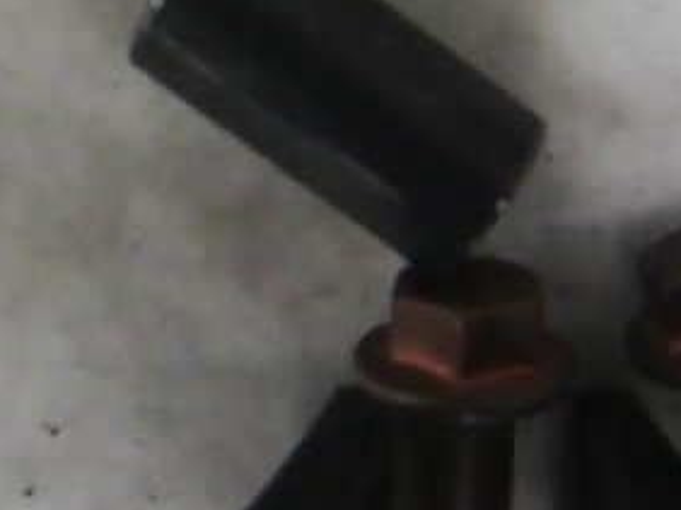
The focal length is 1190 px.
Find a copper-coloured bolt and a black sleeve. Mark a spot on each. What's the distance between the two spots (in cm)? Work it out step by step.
Copper-coloured bolt: at (462, 344), depth ≈ 10.4 cm
Black sleeve: at (341, 114), depth ≈ 10.1 cm
Difference in the image plane ≈ 2.3 cm
Depth difference = 10.4 - 10.1 = 0.3 cm
Distance = √(difference in the image plane² + depth difference²) = √(2.3² + 0.3²) = 2.3 cm
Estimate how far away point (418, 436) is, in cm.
11.0
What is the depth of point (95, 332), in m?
0.119
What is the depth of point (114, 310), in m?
0.119
